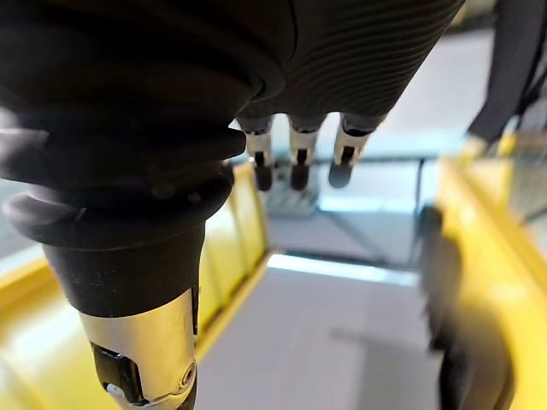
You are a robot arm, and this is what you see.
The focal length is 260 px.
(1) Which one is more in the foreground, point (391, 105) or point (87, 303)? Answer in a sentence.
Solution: Point (87, 303) is closest.
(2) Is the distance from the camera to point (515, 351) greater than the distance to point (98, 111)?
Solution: yes
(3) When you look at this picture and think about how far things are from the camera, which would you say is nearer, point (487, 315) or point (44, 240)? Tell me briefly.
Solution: Looks like point (44, 240).
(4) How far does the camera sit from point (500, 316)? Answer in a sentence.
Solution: It's roughly 0.248 m from the lens.
